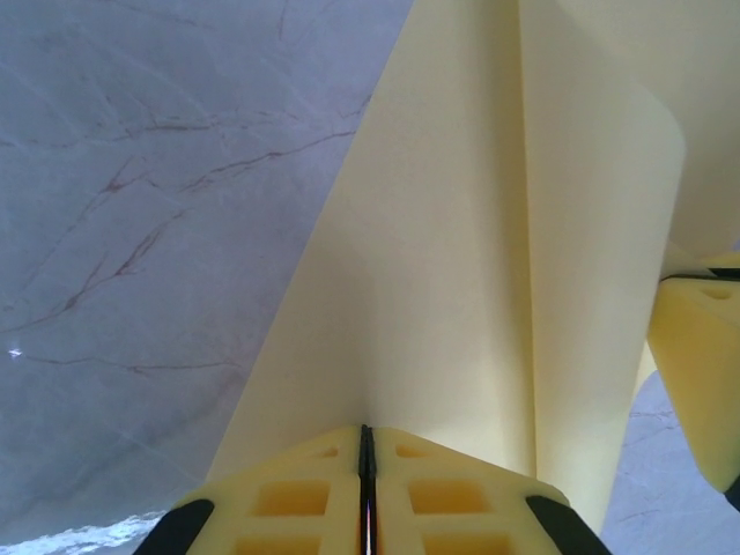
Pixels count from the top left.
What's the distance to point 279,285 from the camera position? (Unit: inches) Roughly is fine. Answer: I'd say 3 in.
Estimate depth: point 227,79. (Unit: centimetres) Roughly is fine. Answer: Close to 6 cm.
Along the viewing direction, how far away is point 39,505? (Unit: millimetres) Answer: Estimated at 75 mm.
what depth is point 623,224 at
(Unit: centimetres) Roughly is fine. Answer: 10 cm or so.
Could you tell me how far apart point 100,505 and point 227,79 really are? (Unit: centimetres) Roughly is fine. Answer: Roughly 7 cm in a straight line.
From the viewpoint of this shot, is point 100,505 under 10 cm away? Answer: yes
